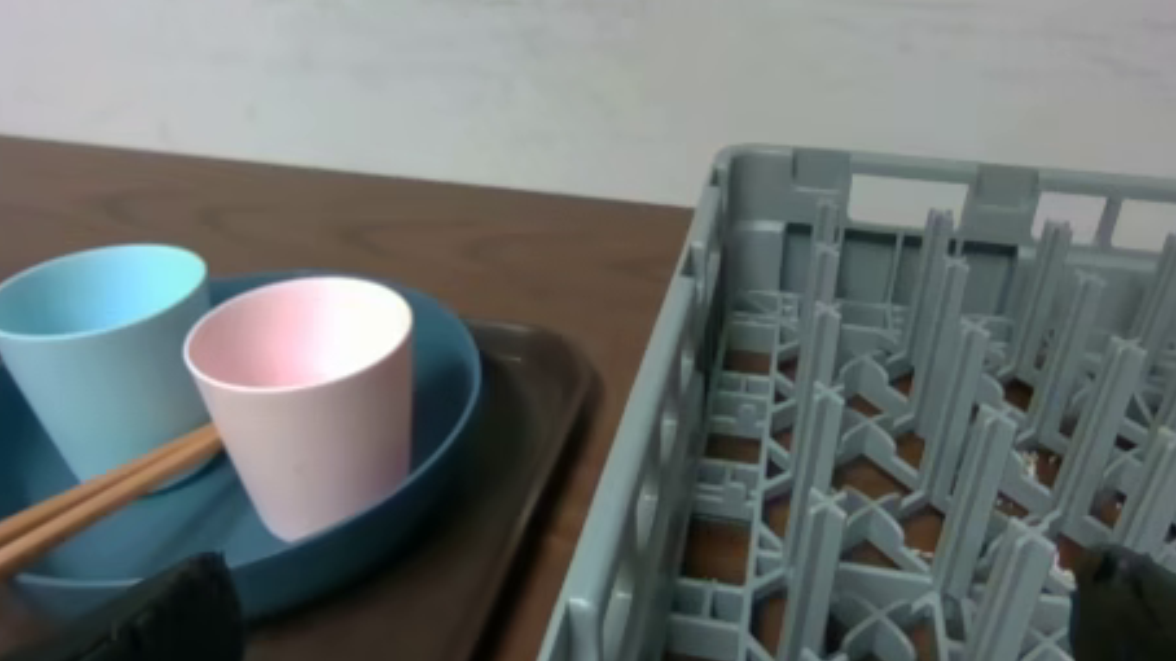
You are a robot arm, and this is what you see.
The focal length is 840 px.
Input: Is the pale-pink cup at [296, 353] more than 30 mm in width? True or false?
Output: true
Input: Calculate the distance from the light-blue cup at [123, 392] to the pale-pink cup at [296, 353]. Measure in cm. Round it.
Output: The distance is about 6 cm.
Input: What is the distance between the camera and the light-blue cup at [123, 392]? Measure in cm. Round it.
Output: The depth is 30 cm.
